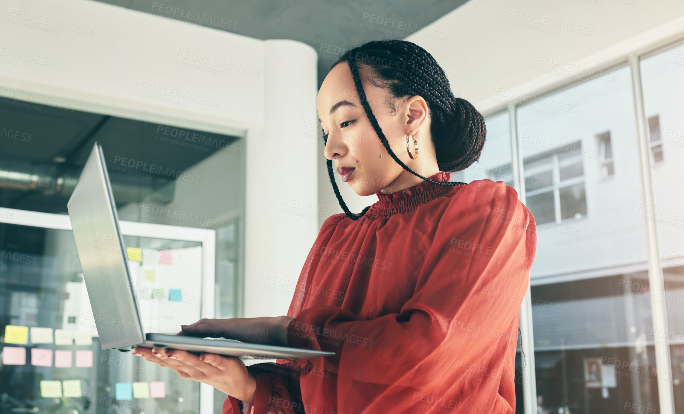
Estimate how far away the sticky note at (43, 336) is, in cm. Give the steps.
Edges: (30, 335), (53, 335)
Real size ≈ 13.4 cm
Size in pixels = 53 − 30 = 23 px
Focal length ≈ 570 px
Depth = focal length × real size ÷ size in pixels = 570 × 13.4 ÷ 23 = 332.1 cm
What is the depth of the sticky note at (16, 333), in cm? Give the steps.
Edges: (4, 334), (28, 334)
Real size ≈ 13.4 cm
Size in pixels = 28 − 4 = 24 px
Depth = focal length × real size ÷ size in pixels = 570 × 13.4 ÷ 24 = 318.2 cm
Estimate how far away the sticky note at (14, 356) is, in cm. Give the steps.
Edges: (2, 355), (26, 355)
Real size ≈ 13.3 cm
Size in pixels = 26 − 2 = 24 px
Depth = focal length × real size ÷ size in pixels = 570 × 13.3 ÷ 24 = 315.9 cm
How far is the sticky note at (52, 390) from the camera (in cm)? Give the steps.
Edges: (40, 388), (61, 389)
Real size ≈ 12.1 cm
Size in pixels = √((61 − 40)² + (389 − 388)²) = 21 px
Depth = focal length × real size ÷ size in pixels = 570 × 12.1 ÷ 21 = 328.4 cm
